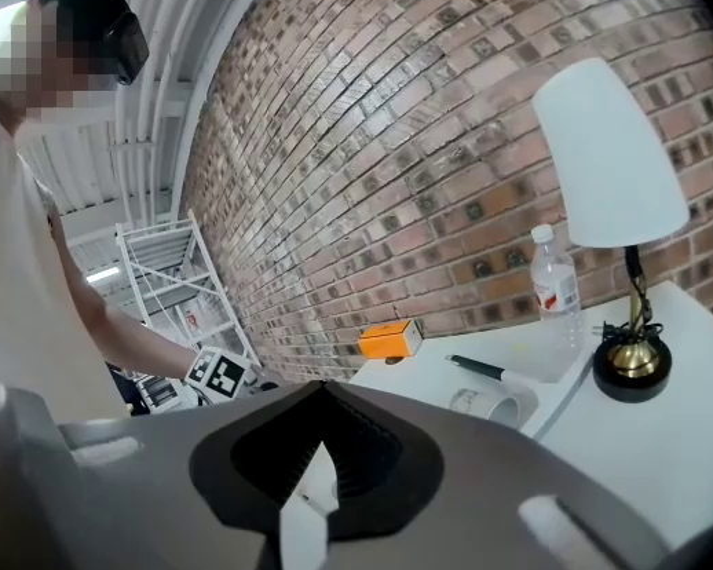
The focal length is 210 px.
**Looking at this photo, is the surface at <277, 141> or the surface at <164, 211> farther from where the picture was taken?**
The surface at <164, 211>.

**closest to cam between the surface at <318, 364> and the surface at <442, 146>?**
The surface at <442, 146>.

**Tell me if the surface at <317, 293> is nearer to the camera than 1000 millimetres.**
Yep.

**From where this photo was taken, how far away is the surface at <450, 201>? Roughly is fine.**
438 millimetres.

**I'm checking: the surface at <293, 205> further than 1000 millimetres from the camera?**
Nope.

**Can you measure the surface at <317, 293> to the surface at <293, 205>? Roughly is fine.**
352 millimetres.

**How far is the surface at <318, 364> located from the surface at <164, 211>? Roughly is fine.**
2438 millimetres.

